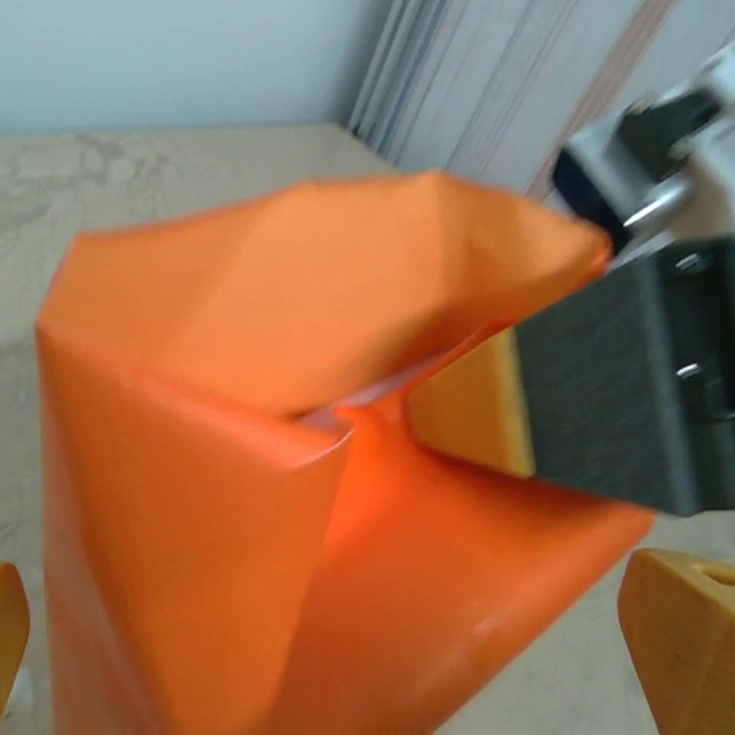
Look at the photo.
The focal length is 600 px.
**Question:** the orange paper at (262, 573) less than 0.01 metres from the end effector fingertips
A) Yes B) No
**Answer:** B

